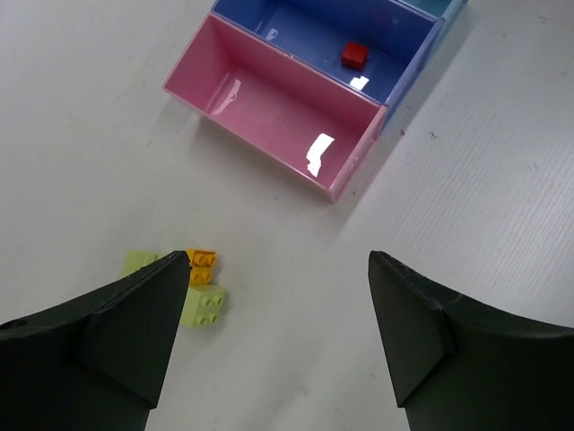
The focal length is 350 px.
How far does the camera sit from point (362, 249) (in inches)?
12.56

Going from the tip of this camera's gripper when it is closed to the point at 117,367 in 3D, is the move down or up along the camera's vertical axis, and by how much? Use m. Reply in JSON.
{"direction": "down", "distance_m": 0.022}

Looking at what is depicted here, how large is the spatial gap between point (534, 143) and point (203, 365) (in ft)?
1.187

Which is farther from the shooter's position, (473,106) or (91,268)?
(91,268)

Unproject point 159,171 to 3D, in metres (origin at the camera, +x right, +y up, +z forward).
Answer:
(-0.134, 0.051, 0.360)

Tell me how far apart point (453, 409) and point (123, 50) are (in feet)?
1.429

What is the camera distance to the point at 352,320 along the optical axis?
1.036ft

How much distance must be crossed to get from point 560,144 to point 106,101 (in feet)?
1.451

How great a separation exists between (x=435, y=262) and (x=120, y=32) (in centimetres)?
40.3

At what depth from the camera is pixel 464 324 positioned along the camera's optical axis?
70 millimetres

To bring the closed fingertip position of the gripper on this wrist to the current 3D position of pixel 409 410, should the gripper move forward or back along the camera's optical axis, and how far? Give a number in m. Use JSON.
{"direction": "back", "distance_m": 0.050}

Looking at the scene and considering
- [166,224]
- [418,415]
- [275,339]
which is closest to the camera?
[418,415]

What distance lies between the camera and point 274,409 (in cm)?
32.1

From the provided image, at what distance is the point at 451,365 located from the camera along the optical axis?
73 mm

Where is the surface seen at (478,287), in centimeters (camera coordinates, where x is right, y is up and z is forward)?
(16.2, -5.8, 30.0)

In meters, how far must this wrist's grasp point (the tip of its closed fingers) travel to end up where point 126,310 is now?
0.067

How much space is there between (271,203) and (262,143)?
59 millimetres

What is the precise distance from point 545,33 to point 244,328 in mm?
379

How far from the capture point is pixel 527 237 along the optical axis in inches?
11.65

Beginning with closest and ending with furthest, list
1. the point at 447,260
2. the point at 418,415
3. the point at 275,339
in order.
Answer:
the point at 418,415 → the point at 447,260 → the point at 275,339

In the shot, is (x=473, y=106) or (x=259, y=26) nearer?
(x=473, y=106)

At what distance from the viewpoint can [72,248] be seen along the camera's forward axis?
37.1 cm

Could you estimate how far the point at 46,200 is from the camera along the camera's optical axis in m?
0.381

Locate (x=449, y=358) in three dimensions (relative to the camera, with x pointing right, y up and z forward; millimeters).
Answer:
(34, -29, 74)

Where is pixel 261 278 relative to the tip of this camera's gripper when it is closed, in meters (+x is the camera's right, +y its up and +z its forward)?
(-0.021, -0.039, 0.184)

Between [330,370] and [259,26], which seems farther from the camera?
[259,26]

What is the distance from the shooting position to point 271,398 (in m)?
0.323
